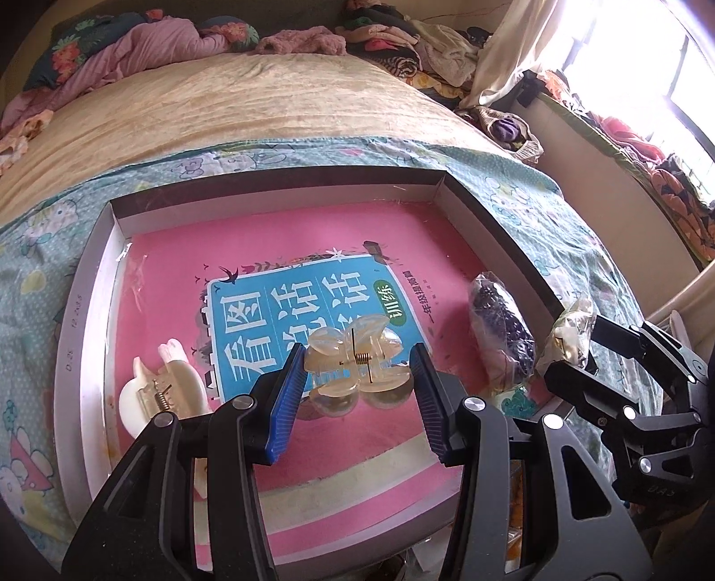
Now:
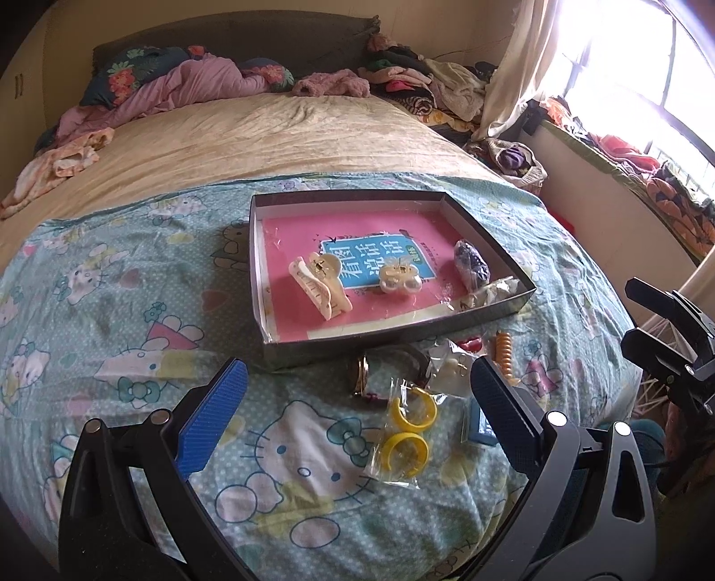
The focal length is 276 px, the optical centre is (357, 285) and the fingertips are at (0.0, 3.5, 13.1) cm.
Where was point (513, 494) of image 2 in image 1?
out of view
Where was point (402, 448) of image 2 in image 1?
out of view
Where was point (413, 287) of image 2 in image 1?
[385, 398]
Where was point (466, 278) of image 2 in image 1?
[494, 362]
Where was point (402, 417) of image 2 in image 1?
out of view
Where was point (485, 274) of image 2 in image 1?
[530, 359]
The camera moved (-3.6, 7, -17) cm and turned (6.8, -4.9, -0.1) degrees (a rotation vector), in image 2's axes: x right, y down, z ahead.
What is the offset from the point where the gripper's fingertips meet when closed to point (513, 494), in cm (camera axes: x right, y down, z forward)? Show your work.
Same point in image 1: out of view, so can't triangulate
Depth by eye ≈ 16.4 cm
Right of the camera ≈ 14.1 cm
Down from the camera ≈ 18.9 cm
From the fingertips = (right, down, depth) - fingertips = (14.1, 18.9, 16.4) - (0.0, 3.5, 13.1) = (14.1, 15.4, 3.3) cm
Between the fingers? no
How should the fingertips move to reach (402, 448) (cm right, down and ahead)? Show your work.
Same point in image 1: out of view, so can't triangulate
Depth by eye ≈ 17.6 cm
Right of the camera ≈ 3.4 cm
Down from the camera ≈ 12.0 cm
From the fingertips = (right, down, depth) - fingertips = (3.4, 12.0, 17.6) - (0.0, 3.5, 13.1) = (3.4, 8.5, 4.5) cm
Between the fingers? no
